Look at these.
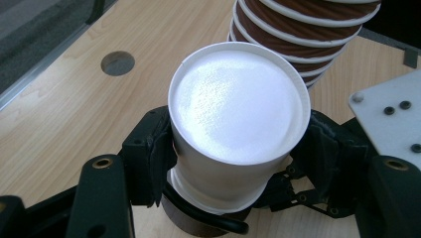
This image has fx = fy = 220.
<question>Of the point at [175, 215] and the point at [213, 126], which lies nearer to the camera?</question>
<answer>The point at [213, 126].</answer>
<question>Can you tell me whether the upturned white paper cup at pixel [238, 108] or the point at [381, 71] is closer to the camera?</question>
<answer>The upturned white paper cup at pixel [238, 108].</answer>
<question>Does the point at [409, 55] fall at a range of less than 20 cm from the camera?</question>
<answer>No.</answer>
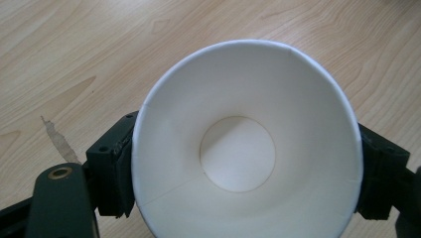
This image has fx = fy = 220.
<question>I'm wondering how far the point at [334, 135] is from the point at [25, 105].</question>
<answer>21.9 cm.</answer>
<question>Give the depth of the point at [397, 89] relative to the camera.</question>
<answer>18.7 cm.</answer>
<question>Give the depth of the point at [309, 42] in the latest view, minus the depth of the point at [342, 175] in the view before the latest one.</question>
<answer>12.0 cm.</answer>
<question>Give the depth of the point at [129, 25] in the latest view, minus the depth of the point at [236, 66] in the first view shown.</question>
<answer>10.3 cm.</answer>
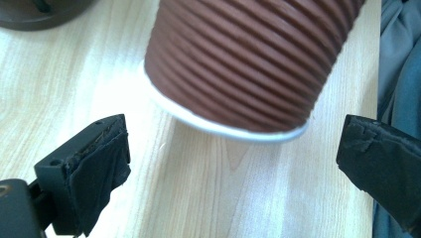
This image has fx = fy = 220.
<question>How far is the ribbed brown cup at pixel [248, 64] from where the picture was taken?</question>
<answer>6.8 cm.</answer>
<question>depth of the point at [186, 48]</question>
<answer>6.9 cm.</answer>
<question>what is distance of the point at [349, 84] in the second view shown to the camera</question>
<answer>18.6 cm.</answer>
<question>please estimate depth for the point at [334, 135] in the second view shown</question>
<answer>7.6 cm.</answer>
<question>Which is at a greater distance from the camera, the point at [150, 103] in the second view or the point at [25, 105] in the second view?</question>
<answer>The point at [25, 105] in the second view.</answer>
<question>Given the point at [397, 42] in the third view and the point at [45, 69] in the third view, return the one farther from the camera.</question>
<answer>The point at [397, 42] in the third view.</answer>
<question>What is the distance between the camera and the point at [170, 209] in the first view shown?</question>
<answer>21.9 cm.</answer>
